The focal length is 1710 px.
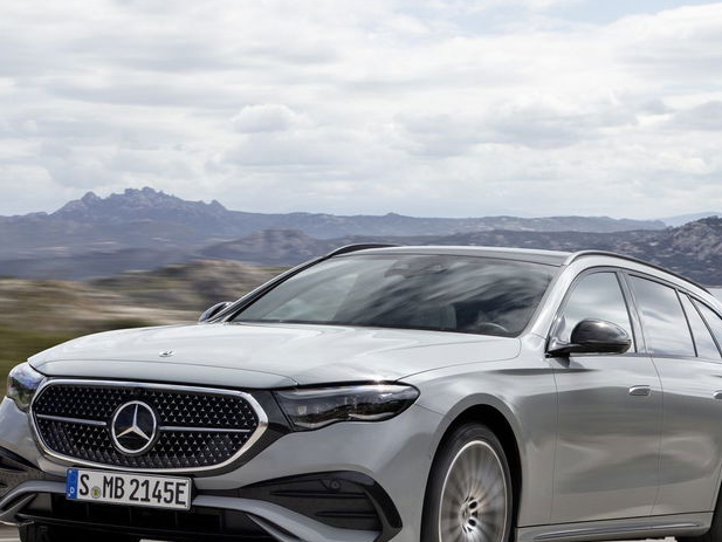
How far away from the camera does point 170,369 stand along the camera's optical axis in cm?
695

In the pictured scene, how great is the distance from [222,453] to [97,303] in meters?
9.62

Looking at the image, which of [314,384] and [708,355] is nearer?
[314,384]

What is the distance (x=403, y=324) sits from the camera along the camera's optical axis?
788 cm

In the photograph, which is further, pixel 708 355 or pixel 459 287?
pixel 708 355

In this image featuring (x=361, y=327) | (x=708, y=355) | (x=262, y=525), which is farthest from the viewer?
(x=708, y=355)

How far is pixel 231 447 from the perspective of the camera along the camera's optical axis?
22.0ft

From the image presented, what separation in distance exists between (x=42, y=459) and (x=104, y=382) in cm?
44

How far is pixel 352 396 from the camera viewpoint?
6.74 metres

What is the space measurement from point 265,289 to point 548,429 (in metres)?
1.95

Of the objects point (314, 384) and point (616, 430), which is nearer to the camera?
point (314, 384)

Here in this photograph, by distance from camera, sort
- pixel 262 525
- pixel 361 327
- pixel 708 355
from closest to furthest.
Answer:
pixel 262 525 < pixel 361 327 < pixel 708 355

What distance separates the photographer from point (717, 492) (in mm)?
9427

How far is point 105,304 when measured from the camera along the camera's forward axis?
1620cm

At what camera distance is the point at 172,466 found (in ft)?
22.3

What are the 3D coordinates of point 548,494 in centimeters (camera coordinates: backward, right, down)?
(-770, 85, 101)

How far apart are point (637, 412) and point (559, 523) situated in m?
0.89

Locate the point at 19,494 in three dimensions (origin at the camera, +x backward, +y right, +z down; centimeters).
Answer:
(-713, -144, 94)

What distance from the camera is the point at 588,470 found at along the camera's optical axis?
8.02 m

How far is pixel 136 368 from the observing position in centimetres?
699

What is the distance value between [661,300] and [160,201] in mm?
41178

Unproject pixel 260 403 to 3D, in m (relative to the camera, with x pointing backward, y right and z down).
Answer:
(-6.69, -0.40, 0.52)

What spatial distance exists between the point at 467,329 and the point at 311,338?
830 millimetres
